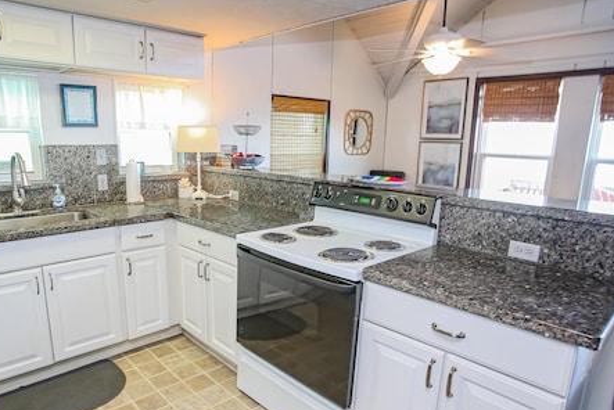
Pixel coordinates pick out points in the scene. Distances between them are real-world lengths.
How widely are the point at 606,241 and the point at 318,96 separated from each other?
3701mm

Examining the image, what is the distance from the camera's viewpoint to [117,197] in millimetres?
2960

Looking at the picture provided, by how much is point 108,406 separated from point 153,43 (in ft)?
7.32

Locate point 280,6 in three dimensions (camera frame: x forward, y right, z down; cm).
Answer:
(227, -15, -107)

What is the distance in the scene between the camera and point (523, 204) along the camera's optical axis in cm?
181

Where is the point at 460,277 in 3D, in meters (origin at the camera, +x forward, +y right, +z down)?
(1.58, 0.57, 0.28)

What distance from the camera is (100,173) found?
286 cm

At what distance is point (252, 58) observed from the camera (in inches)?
158

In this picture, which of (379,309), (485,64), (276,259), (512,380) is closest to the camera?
(512,380)

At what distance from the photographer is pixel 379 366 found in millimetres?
1631

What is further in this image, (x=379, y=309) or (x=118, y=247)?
(x=118, y=247)

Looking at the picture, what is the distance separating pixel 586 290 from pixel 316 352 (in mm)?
1037

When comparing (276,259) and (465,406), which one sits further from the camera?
(276,259)

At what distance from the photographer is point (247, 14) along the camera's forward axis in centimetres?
242

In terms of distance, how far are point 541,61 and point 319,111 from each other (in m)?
2.45

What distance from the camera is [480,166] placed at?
5.46 m

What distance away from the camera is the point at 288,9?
2.33 metres

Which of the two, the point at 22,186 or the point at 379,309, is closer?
the point at 379,309

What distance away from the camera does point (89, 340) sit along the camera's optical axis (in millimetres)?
2335

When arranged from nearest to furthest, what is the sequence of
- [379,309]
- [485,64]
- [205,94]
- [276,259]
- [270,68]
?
[379,309], [276,259], [205,94], [270,68], [485,64]

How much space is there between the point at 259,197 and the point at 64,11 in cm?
162

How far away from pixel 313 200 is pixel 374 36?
349 centimetres

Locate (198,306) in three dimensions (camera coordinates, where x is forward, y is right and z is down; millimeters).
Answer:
(2518, -695, 653)
